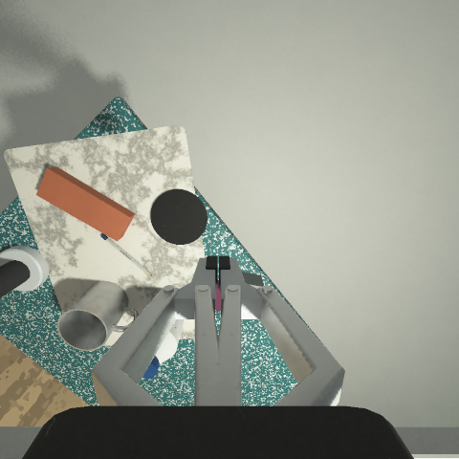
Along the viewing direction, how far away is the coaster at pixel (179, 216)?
17.0 inches.
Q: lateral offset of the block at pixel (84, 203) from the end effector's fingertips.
Left 8.9 inches.
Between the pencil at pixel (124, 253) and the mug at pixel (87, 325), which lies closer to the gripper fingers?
The pencil.
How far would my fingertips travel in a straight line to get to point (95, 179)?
14.4 inches.
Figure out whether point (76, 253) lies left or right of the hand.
Left.
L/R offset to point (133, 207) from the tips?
Left 6.0 inches.
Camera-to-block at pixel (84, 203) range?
16.0 inches.
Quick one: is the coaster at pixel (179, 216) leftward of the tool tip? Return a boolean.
True
